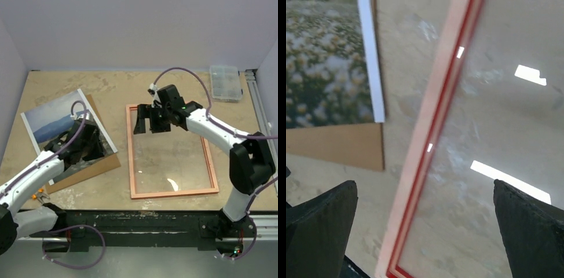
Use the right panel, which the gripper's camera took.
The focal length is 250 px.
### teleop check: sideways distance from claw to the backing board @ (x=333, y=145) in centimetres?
Just about 12.5 cm to the left.

